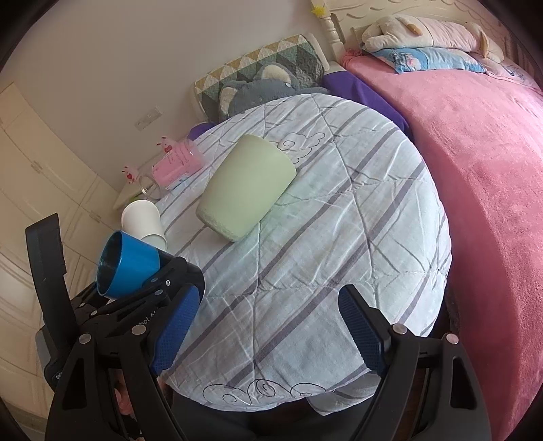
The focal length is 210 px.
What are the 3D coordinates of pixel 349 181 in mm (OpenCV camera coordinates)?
(90, -57, 214)

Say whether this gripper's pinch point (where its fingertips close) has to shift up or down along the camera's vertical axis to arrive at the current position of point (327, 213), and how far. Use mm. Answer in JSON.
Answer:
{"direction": "up", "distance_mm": 56}

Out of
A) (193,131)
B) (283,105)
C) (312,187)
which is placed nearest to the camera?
(312,187)

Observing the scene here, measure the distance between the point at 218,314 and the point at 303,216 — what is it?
13.6 cm

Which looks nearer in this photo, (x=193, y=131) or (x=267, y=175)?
(x=267, y=175)

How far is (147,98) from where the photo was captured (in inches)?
41.31

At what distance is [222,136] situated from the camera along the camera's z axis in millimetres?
426

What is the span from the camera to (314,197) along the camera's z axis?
0.735 feet

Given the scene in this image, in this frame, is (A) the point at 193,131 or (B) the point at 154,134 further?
(B) the point at 154,134

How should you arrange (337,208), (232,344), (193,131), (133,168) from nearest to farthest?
(232,344) < (337,208) < (193,131) < (133,168)

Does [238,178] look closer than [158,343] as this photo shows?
No

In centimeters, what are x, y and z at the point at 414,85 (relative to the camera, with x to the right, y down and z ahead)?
(53.0, -53.3, 46.9)

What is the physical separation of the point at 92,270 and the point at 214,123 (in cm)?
165.2

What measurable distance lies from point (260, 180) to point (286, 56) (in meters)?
0.98

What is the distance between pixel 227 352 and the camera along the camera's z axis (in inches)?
6.84

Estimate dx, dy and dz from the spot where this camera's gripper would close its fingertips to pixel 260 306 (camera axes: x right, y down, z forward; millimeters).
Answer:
(-8, 31, 57)

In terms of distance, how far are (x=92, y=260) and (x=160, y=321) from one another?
81.27 inches

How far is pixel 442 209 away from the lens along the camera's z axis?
0.587 ft

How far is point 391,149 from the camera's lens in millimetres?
210

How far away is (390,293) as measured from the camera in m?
0.14

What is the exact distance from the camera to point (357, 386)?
0.571ft

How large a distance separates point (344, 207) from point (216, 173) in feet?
0.46

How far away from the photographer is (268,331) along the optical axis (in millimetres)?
169

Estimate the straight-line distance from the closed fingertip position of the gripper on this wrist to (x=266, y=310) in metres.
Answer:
0.06

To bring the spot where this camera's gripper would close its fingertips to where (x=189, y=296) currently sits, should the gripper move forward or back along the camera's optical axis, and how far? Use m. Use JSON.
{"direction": "back", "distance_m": 0.025}

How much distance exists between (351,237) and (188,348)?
206 millimetres

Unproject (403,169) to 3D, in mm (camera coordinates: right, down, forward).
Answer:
(151, -70, 190)
